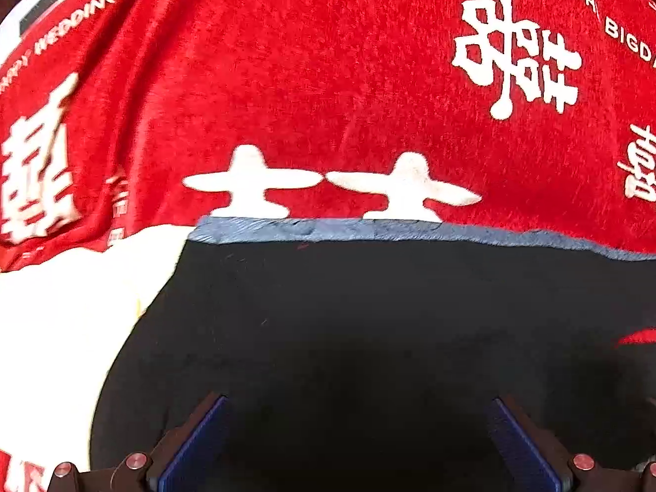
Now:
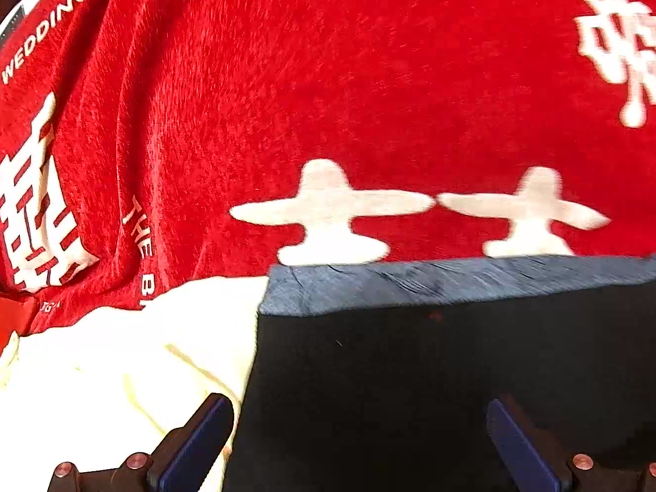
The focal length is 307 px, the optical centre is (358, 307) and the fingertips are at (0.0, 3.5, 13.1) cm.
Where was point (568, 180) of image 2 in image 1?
[436, 164]
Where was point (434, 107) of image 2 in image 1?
[328, 110]
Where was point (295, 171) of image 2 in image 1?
[230, 152]
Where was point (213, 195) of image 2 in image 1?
[174, 168]
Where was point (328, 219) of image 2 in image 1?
[248, 188]
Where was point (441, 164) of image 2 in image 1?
[330, 150]
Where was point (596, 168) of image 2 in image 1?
[463, 154]
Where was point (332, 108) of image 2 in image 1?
[259, 110]
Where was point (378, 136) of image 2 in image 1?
[287, 130]
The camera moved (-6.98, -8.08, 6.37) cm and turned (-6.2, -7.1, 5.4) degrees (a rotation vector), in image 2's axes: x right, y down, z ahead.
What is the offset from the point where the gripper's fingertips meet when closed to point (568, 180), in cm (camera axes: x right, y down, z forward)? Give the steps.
In image 1: (436, 164)
Lens distortion: too large to triangulate
Depth by eye ≈ 18.3 cm
Right of the camera ≈ 16.5 cm
Down from the camera ≈ -9.9 cm
From the fingertips = (right, down, depth) - fingertips = (16.5, -9.9, 18.3) - (0.0, 3.5, 13.1) = (16.5, -13.4, 5.2) cm
Between the fingers? no
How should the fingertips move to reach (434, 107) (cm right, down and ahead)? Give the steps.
In image 1: (328, 110)
Lens distortion: too large to triangulate
Depth by eye ≈ 16.5 cm
Right of the camera ≈ 5.0 cm
Down from the camera ≈ -13.1 cm
From the fingertips = (right, down, depth) - fingertips = (5.0, -13.1, 16.5) - (0.0, 3.5, 13.1) = (5.0, -16.6, 3.4) cm
Between the fingers? no
